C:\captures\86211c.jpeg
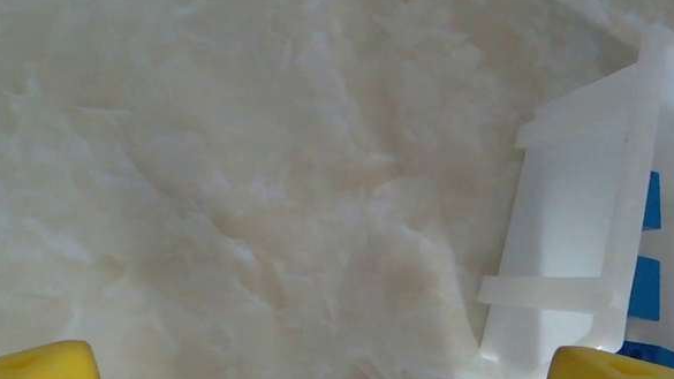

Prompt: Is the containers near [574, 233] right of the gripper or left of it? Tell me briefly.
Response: From what I can see, right.

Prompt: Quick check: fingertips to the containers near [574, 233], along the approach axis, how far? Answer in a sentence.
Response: It's 0.102 meters.

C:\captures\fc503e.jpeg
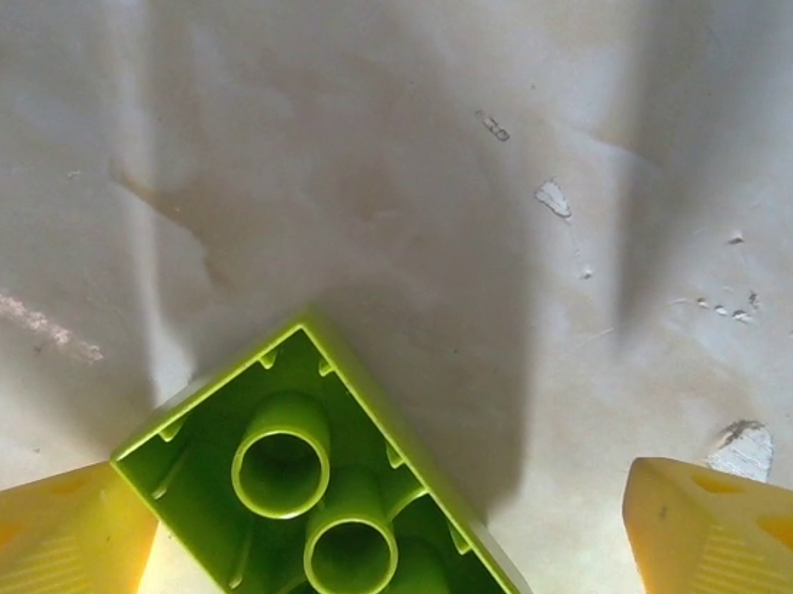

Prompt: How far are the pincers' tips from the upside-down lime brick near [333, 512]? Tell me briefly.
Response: Approximately 0.017 meters.

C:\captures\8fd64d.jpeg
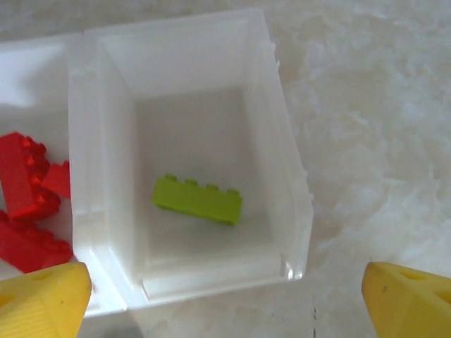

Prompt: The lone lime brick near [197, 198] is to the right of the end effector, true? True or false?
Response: false

